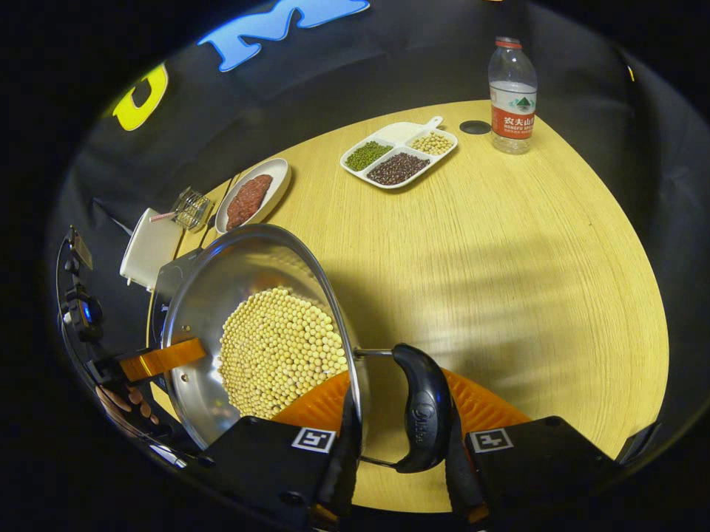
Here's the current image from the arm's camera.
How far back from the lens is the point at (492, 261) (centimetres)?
about 20.6 centimetres

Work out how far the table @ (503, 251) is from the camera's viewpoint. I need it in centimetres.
about 20.6 centimetres

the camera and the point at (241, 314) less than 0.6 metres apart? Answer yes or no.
yes

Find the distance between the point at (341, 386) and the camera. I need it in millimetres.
about 114 millimetres

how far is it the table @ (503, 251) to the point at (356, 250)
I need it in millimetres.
about 167 millimetres

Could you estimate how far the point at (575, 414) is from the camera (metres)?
about 0.098 metres

